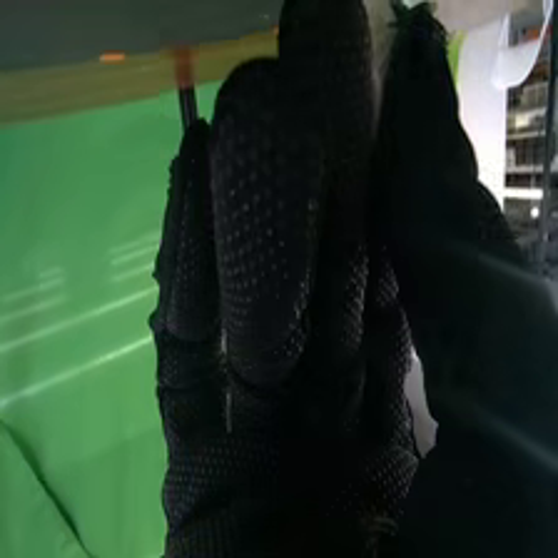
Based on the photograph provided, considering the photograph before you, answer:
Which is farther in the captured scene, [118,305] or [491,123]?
[491,123]

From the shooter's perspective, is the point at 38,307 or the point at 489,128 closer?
the point at 38,307

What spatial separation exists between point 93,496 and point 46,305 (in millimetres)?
489

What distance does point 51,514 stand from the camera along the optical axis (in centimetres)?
111.3

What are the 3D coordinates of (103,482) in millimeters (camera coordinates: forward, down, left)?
(1182, 489, 756)

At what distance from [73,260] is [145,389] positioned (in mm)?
398

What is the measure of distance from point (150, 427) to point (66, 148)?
2.296 feet

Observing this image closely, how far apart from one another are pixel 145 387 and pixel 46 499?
426 millimetres

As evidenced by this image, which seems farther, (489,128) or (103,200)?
(489,128)

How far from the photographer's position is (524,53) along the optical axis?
217.4 cm

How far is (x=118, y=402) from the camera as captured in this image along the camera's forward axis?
1169 millimetres

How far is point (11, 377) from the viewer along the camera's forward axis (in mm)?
1018

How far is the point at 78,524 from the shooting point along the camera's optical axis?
1159 millimetres

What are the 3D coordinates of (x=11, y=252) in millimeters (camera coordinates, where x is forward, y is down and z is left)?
(986, -48, 955)

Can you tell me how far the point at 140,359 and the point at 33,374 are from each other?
36.1cm

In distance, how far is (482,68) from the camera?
238.7cm

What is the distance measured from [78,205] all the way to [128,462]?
2.073ft

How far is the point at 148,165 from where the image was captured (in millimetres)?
1104

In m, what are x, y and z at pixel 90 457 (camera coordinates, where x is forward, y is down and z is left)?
(1.152, 0.418, 0.788)

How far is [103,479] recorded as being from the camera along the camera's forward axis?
118.1 cm

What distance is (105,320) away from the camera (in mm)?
1117
